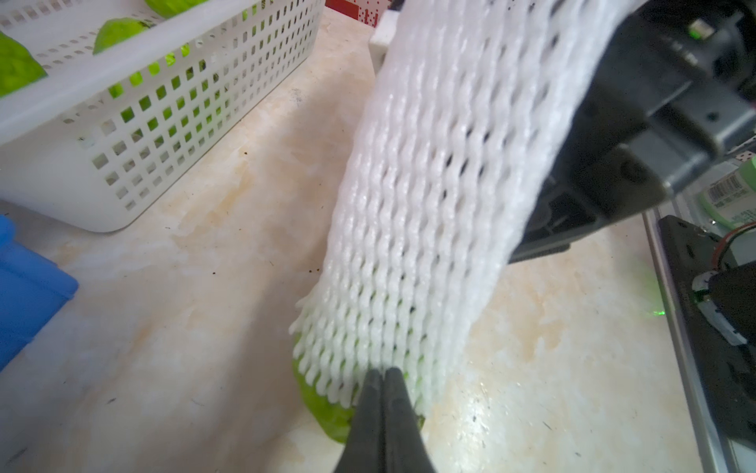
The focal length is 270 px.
Is the white lattice basket seen at <95, 151> leftward or rightward of the gripper?
=> Left
tell me up or down in the wrist image to point at the white lattice basket seen at <95, 151>
=> Up
Depth of the white lattice basket seen at <95, 151> from the viewer? (in cm) Roughly is fine.
=> ~12 cm
